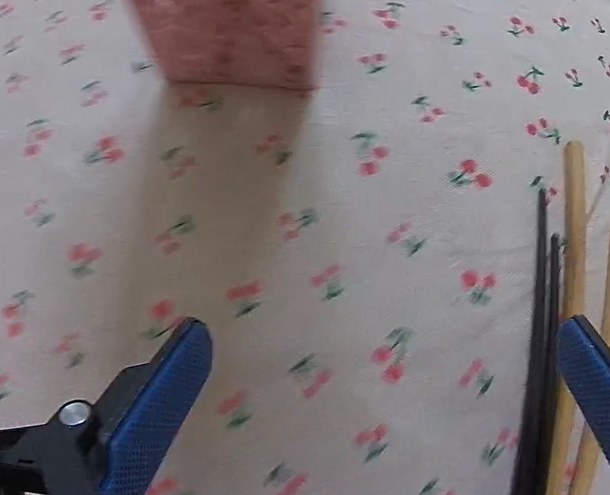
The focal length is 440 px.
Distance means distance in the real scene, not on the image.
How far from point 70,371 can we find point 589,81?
272 mm

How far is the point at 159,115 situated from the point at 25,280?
9.0 cm

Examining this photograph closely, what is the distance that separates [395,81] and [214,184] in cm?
8.8

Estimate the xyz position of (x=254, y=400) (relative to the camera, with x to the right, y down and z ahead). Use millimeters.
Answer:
(-19, 53, 146)

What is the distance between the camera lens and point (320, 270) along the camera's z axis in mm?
157

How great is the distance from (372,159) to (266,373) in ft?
0.294

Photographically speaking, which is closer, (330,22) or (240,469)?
(240,469)

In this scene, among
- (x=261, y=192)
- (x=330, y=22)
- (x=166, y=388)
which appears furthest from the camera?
(x=330, y=22)

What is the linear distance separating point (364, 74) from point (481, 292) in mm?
104

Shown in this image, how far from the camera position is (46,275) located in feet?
0.510

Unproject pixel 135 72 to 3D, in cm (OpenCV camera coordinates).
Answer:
(-8.0, -7.6, 17.8)

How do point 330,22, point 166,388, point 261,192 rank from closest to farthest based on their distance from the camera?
point 166,388, point 261,192, point 330,22

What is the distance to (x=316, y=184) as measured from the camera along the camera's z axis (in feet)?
0.541

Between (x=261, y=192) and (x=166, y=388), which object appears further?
(x=261, y=192)

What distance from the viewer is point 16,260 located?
0.157 metres

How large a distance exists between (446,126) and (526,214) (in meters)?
0.050

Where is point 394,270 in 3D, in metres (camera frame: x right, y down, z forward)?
(0.032, 0.009, 0.156)

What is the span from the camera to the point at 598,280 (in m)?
0.154

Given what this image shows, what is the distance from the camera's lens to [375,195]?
16.4cm

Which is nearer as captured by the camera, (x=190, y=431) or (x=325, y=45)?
(x=190, y=431)

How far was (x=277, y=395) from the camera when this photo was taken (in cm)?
14.6

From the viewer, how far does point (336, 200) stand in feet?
0.536

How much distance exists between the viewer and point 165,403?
0.088 metres
